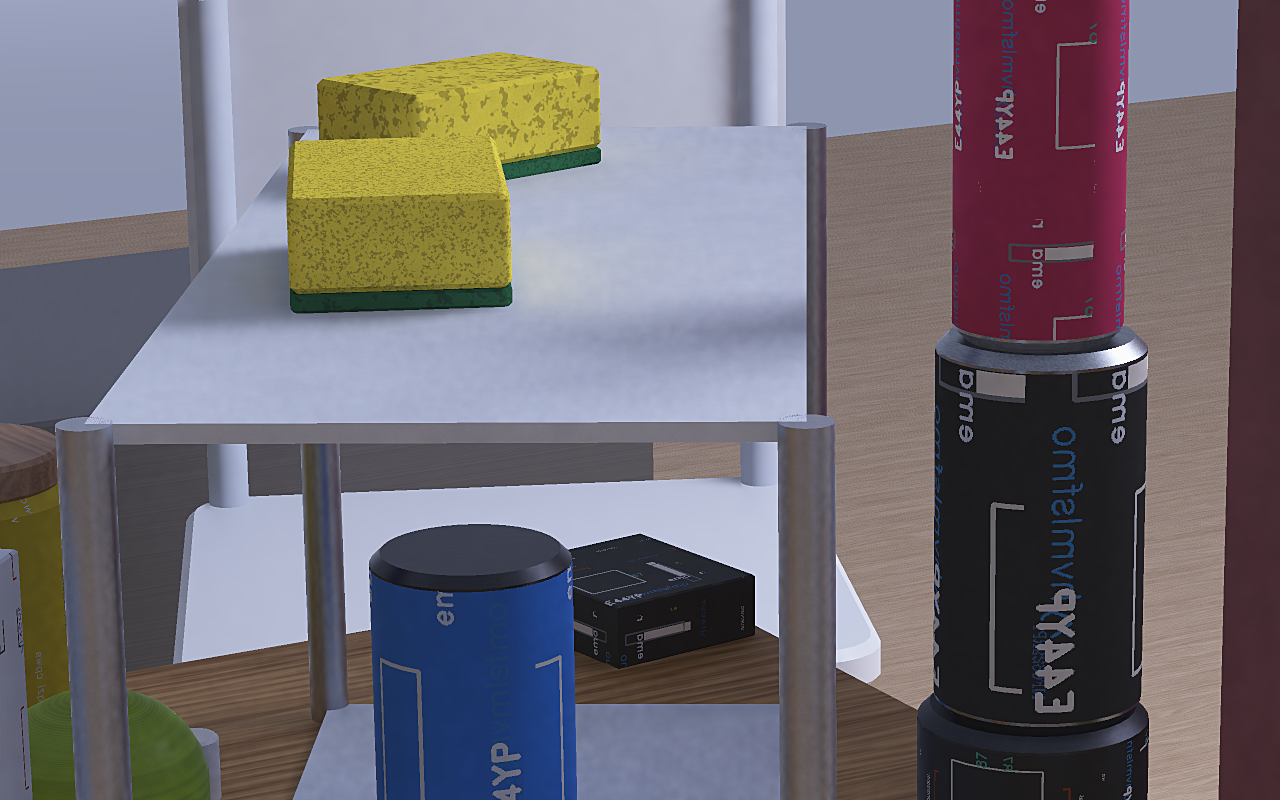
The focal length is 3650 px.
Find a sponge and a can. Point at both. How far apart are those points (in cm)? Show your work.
Sponge: pixel (398, 225), depth ≈ 111.9 cm
Can: pixel (1039, 534), depth ≈ 112.2 cm
Difference across the image ≈ 21.8 cm
Depth difference = 112.2 - 111.9 = 0.3 cm
Straight-line distance = √(difference across the image² + depth difference²) = √(21.8² + 0.3²) = 21.8 cm
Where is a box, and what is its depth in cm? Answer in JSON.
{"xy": [655, 601], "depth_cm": 156.3}
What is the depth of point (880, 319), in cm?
517.0
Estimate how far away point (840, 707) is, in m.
1.506
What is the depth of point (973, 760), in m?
1.145
